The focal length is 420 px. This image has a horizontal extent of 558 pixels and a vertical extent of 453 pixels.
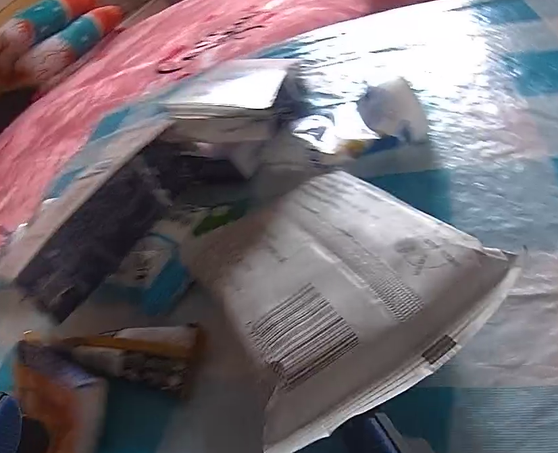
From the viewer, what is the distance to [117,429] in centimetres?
16.4

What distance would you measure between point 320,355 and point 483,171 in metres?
0.130

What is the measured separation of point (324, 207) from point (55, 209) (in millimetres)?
132

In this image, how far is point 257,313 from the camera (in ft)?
0.456

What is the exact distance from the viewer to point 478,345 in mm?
132

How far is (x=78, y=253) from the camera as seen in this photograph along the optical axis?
17.8 cm

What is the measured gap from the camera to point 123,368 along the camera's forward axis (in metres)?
0.166

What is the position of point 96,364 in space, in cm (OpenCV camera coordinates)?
(-8.3, 6.3, 17.2)

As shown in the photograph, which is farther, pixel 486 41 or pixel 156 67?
pixel 156 67

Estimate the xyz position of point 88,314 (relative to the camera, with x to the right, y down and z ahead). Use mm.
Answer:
(-116, 53, 233)

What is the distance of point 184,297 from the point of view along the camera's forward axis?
0.680ft

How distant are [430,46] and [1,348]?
1.312 feet

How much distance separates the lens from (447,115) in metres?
0.224

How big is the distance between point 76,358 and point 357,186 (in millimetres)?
153

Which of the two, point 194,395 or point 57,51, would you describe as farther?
point 57,51

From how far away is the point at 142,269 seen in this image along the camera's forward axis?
20.0cm

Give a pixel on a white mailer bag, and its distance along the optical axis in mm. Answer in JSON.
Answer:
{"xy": [350, 301], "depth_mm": 126}

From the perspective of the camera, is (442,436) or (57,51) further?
(57,51)
